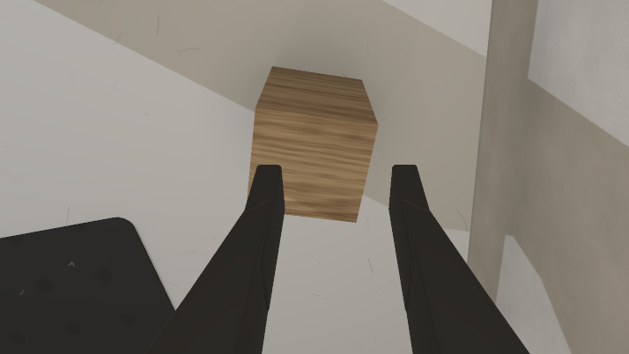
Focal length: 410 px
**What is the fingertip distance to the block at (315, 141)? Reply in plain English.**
Distance from the fingertips to the block at (315, 141): 2.6 cm.

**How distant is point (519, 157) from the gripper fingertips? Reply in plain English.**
Distance from the fingertips to point (519, 157): 16.0 cm.

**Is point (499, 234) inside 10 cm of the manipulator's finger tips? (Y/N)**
N

